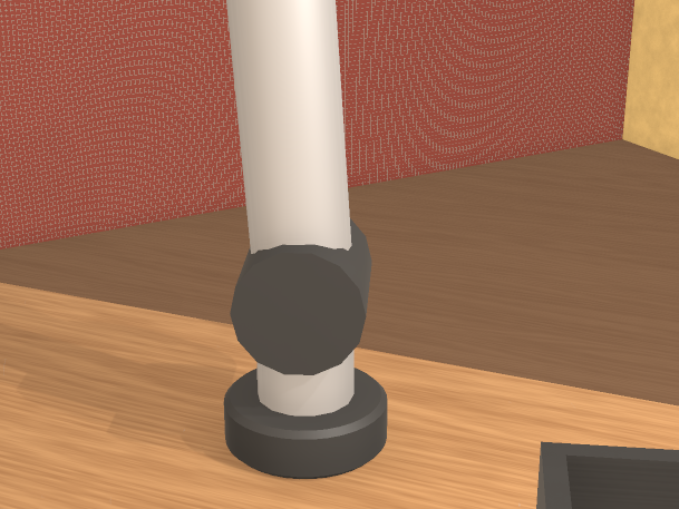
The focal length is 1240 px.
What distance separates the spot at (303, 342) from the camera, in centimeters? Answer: 75.5 centimeters
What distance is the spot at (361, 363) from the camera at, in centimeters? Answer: 93.7 centimeters
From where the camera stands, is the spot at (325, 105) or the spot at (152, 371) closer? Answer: the spot at (325, 105)
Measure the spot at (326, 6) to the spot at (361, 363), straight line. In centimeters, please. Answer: 32.1 centimeters
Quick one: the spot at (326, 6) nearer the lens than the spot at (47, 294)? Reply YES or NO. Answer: YES
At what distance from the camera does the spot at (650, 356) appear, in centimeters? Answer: 289.6 centimeters
